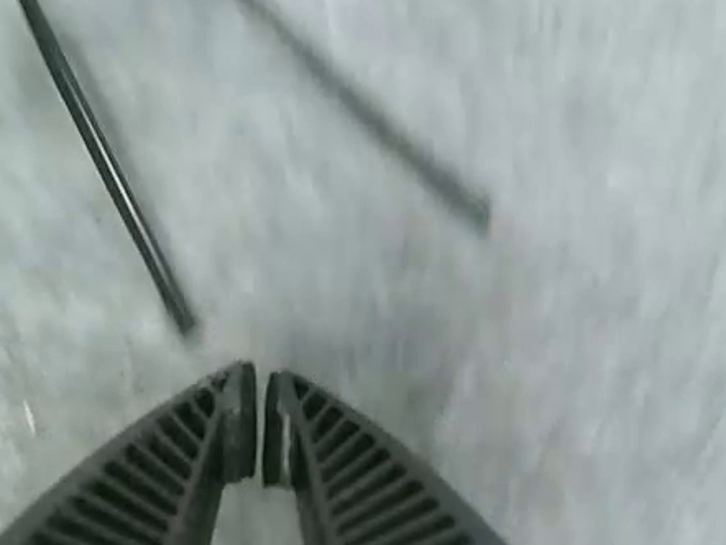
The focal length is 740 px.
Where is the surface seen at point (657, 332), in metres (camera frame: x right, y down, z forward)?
(0.095, 0.019, 0.245)

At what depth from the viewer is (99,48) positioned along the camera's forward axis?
7.24 inches

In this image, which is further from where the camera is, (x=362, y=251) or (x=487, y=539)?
(x=362, y=251)

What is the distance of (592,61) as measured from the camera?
0.259 m

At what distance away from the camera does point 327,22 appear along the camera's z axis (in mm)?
216

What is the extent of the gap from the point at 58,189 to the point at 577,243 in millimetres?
155

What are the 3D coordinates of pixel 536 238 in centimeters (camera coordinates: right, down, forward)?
(5.3, -1.0, 23.2)

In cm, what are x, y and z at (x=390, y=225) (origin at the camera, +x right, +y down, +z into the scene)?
(0.8, -1.3, 21.0)

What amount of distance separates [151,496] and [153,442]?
0.035 feet

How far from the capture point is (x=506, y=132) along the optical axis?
236 mm

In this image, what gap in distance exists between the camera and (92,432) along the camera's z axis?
0.165 m

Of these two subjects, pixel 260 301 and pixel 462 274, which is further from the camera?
pixel 462 274

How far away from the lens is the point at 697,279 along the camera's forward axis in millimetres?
258

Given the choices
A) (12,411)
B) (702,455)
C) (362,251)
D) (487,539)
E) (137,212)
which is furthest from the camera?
(702,455)

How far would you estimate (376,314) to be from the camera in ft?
0.665

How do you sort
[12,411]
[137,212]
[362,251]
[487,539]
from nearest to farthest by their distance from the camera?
[487,539] < [12,411] < [137,212] < [362,251]

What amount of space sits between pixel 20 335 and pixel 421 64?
0.138m

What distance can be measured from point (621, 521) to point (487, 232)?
9.3 cm

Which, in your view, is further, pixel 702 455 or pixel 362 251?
pixel 702 455

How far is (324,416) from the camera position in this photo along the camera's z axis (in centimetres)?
11.7

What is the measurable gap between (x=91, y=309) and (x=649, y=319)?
0.173 m

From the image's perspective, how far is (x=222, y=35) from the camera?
0.200m

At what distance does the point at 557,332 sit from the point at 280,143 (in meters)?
0.101
